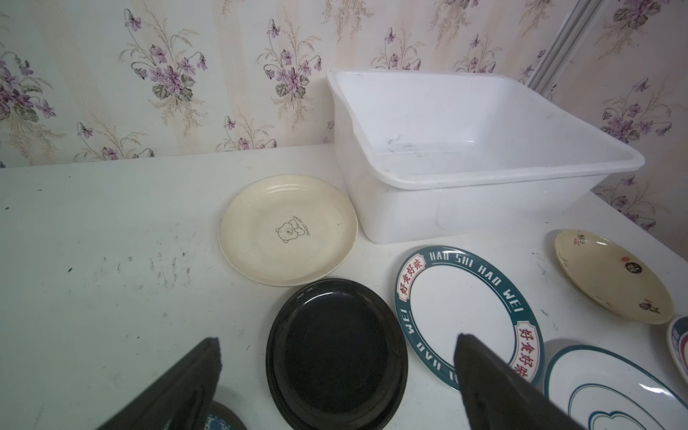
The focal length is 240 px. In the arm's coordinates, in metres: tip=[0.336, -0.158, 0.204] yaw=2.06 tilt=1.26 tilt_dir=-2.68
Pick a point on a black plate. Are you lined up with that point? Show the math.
Black plate: at (335, 354)
Going straight down, the gripper lands at: (319, 423)
Error right in the image ≈ 0.016 m
Error up in the image ≈ 0.057 m
Image right, in the arm's axes = (cos(yaw), sin(yaw)) = (cos(2.06), sin(2.06)) = (-0.470, 0.883)
Image up, in the arm's axes = (-sin(yaw), cos(yaw)) = (-0.883, -0.470)
Move = error right · image right + error up · image up = 0.016 · (-0.470, 0.883) + 0.057 · (-0.883, -0.470) = (-0.058, -0.013) m
Target = tip + move = (0.336, -0.158) + (-0.058, -0.013) = (0.278, -0.171) m
Distance to move = √((-0.058)² + (-0.013)²) = 0.059 m
Lined up (within 0.02 m)? 0.059 ≥ 0.02, so no
